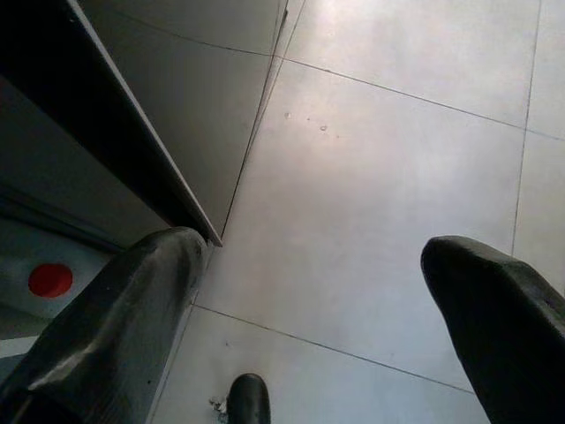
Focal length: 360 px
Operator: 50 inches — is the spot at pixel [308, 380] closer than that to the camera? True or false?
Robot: true
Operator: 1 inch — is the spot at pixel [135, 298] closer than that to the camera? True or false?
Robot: false
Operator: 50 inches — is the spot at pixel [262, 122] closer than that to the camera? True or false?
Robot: true
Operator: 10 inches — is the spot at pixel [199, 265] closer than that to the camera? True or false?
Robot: true
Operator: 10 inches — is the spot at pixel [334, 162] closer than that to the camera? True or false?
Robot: false
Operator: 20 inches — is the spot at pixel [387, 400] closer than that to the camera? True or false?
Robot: false
